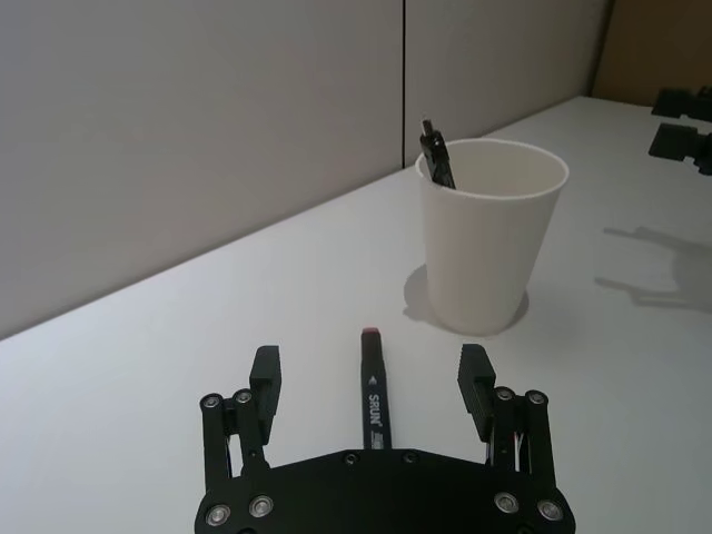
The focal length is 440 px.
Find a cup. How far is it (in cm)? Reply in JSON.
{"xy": [485, 225], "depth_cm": 23.8}
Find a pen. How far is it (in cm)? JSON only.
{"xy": [434, 147], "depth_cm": 22.5}
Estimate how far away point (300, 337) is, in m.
0.311
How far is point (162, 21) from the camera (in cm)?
31.5
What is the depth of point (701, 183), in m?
0.475
